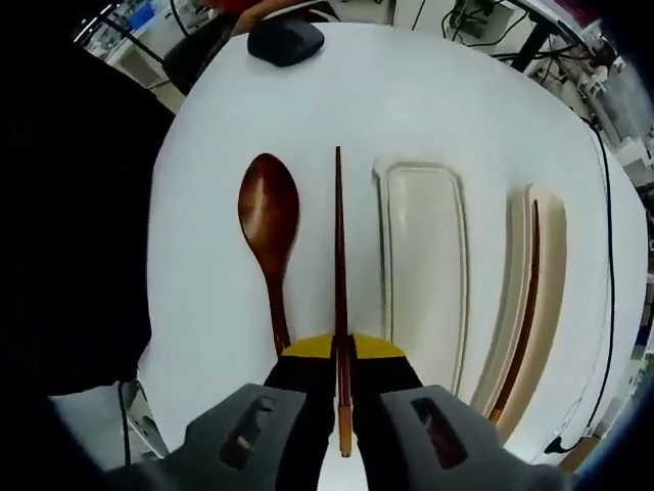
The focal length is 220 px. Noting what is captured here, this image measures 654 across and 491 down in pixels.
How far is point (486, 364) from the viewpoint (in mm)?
110

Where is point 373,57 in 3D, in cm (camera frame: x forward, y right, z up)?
(14.8, 3.3, 17.1)

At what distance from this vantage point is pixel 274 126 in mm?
142

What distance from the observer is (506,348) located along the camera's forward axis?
0.10 m

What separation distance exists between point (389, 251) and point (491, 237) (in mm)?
75

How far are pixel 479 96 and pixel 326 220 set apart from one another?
0.610 ft

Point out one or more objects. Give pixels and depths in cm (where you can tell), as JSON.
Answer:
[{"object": "white table", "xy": [409, 102], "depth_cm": 13.8}, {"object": "wooden spoon", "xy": [270, 221], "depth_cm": 12.2}, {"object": "cutlery case", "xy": [424, 267], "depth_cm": 12.2}, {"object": "dark wooden chopstick", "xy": [337, 256], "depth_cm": 12.7}, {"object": "narrower wooden tray", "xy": [547, 276]}]

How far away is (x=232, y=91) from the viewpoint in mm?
152

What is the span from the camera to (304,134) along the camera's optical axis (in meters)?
0.14

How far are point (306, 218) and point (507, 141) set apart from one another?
180 mm

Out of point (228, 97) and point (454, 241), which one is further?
point (228, 97)

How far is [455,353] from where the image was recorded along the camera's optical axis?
0.11 metres

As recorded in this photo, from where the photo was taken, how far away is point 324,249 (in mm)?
128

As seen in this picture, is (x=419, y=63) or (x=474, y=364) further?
(x=419, y=63)

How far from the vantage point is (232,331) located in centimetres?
12.5

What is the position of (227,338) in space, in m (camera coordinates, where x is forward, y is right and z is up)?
(0.125, -0.077, -0.068)

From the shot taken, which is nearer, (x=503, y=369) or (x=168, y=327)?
(x=503, y=369)

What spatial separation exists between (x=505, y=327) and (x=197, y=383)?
0.794ft
